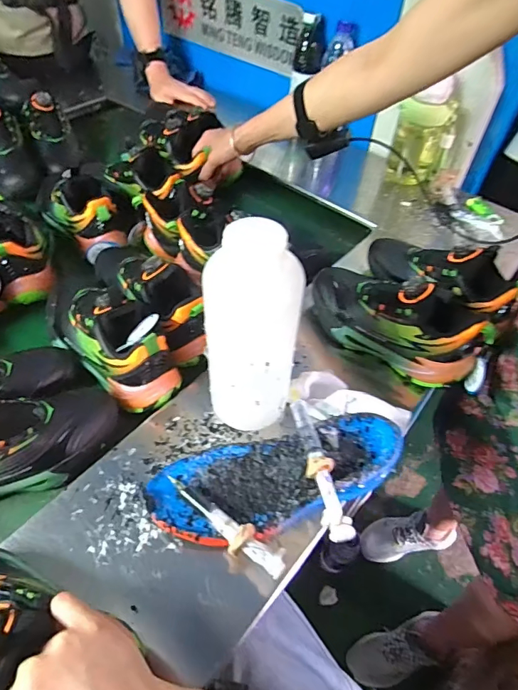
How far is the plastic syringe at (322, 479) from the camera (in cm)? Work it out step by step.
Edges: (298, 399), (343, 543)
Real size parallel to the image plane ≈ 15.5 cm
Apparent size = √((343 − 298)² + (543 − 399)²) = 151 px
Focal length ≈ 440 px
Distance from the camera = focal length × real size ÷ apparent size = 440 × 15.5 ÷ 151 = 45.2 cm
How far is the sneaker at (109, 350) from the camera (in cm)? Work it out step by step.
Edges: (77, 292), (172, 397)
Real size parallel to the image plane ≈ 18.6 cm
Apparent size = √((172 − 77)² + (397 − 292)²) = 142 px
Distance from the camera = focal length × real size ÷ apparent size = 440 × 18.6 ÷ 142 = 57.6 cm
